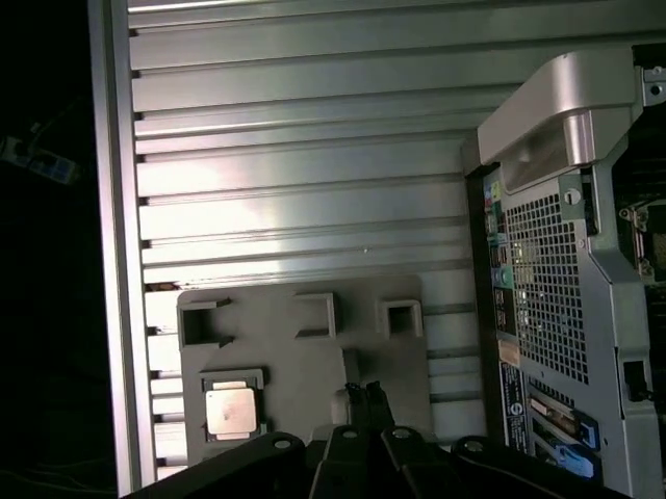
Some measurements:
Guess how far the grey fixture plate at 301,364 is from the lens. About 364 millimetres
Who's farther from the camera here, the spot at pixel 647,386 or the cpu at 231,408? The cpu at 231,408
camera distance: the spot at pixel 257,338 less than the spot at pixel 586,402? True or false? False
Tell me the distance from the viewpoint to the spot at pixel 153,388. About 373 millimetres
Work out which of the spot at pixel 592,70 and the spot at pixel 528,51 is closer to the camera. The spot at pixel 592,70
How far does the spot at pixel 265,339 lie from the point of view of this shot? About 365 millimetres
